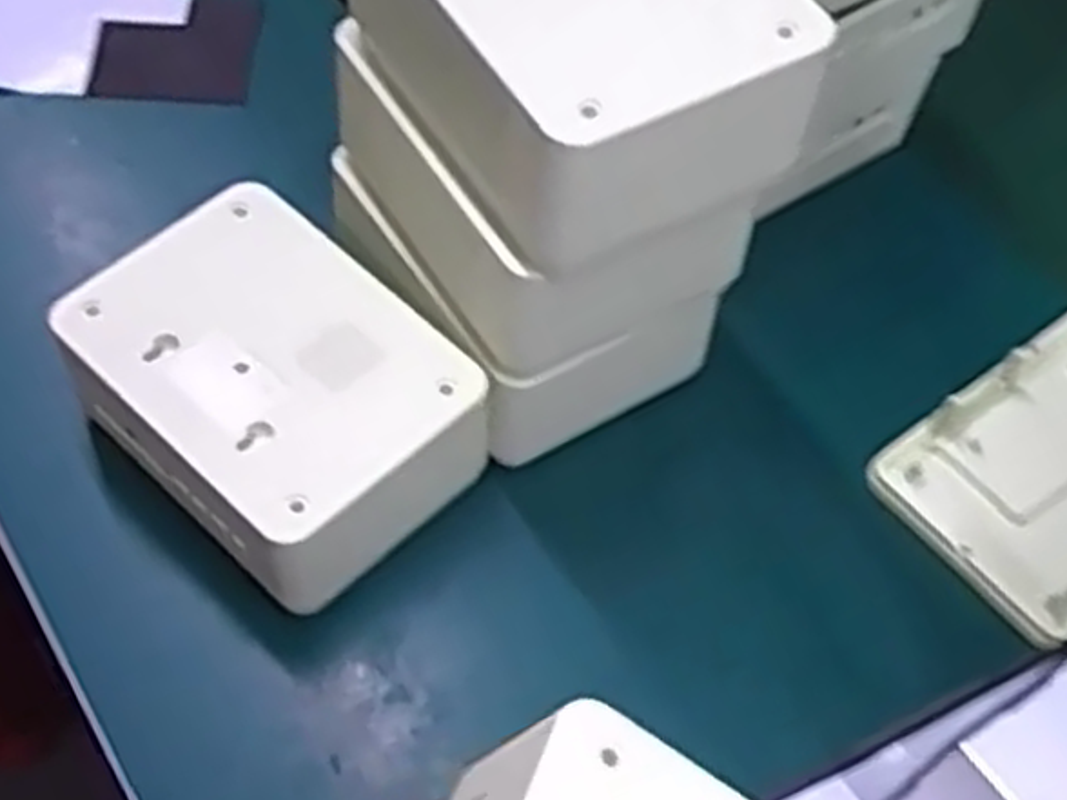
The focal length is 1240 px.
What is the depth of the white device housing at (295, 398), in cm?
47.6
